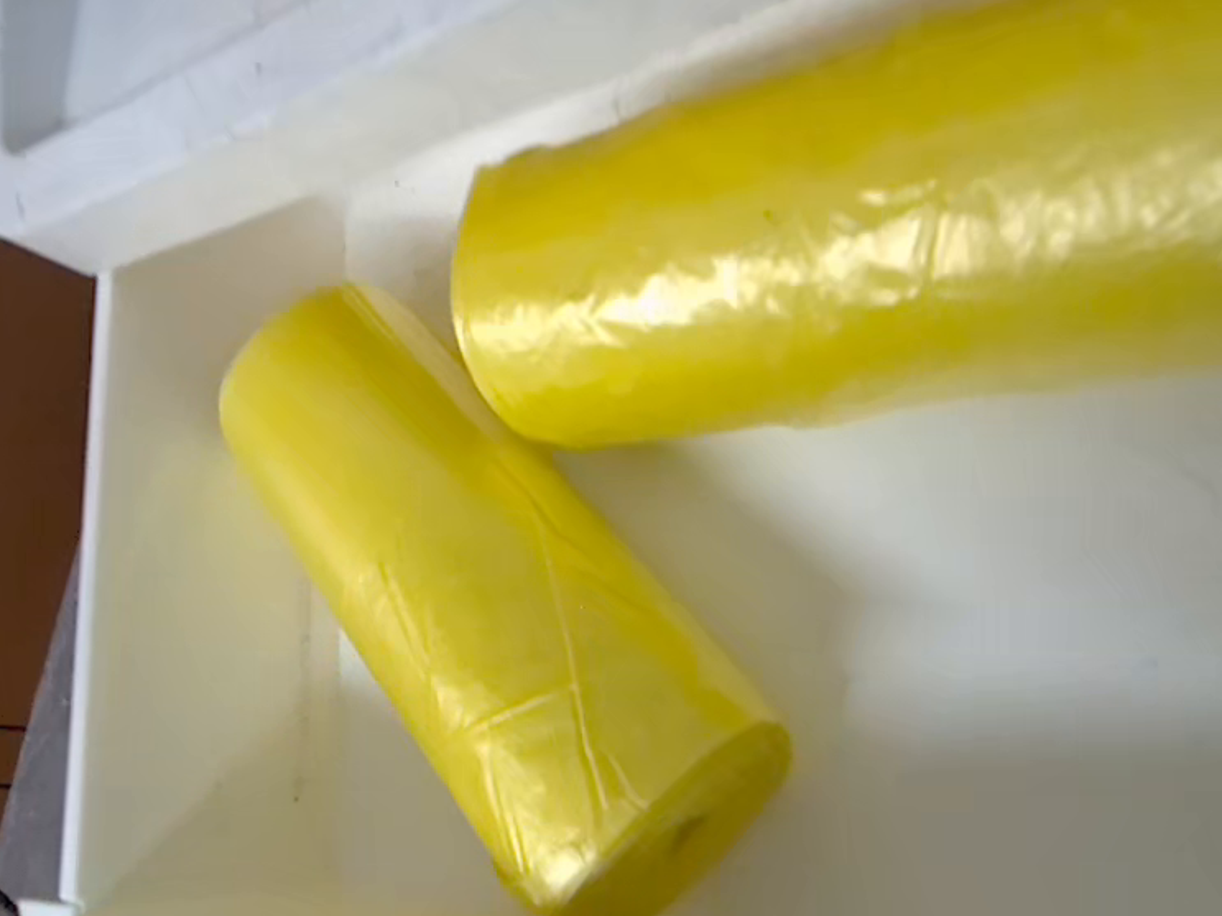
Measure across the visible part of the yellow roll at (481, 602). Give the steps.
Physical span ~ 4.6 cm
Opposite edges: (380, 685), (593, 512)
Span in the image = sqrt((593 - 380)**2 + (685 - 512)**2) = 274 px
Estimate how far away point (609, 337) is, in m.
0.175
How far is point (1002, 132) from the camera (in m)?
0.134
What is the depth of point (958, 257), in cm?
14.0
